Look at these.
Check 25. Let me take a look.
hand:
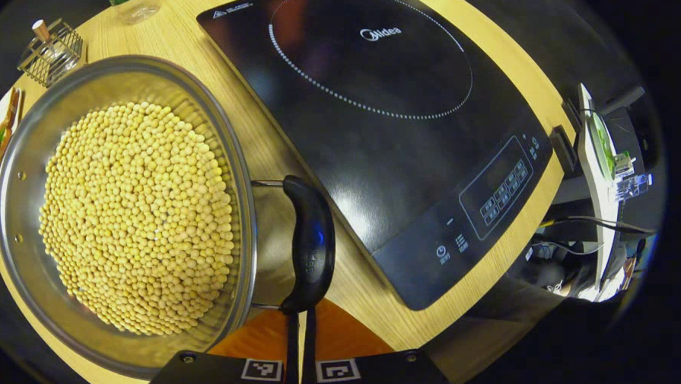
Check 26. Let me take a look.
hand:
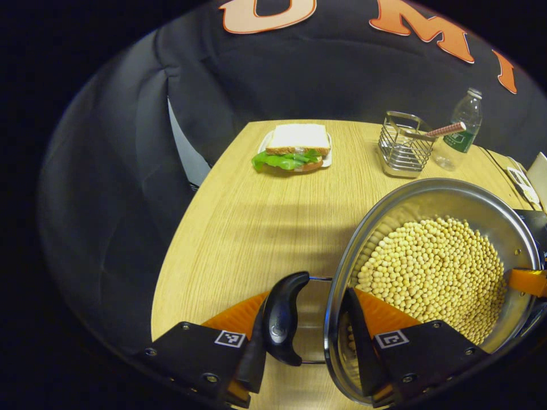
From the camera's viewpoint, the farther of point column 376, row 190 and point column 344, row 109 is point column 344, row 109.
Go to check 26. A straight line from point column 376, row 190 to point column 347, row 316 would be 211 millimeters long.
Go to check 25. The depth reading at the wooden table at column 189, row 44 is 171 millimeters.
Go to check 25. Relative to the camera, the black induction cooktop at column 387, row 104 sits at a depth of 151 millimeters.
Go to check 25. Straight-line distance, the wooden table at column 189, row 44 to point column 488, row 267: 392 millimeters.
